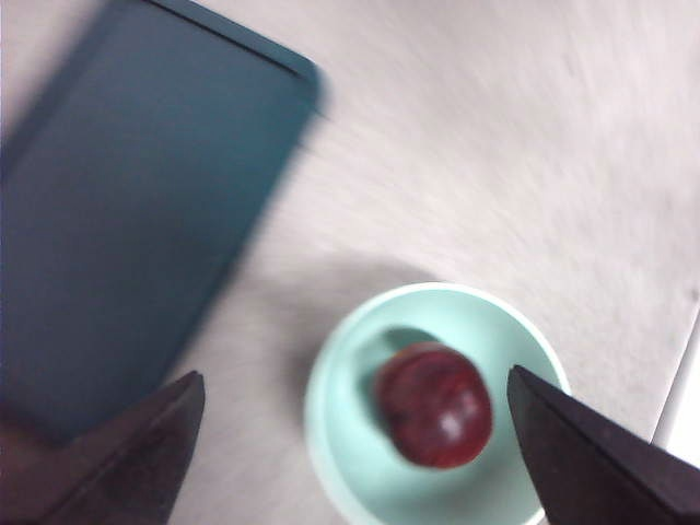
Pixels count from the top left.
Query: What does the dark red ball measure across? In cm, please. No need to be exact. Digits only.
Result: 5
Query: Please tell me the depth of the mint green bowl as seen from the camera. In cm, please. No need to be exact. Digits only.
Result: 26
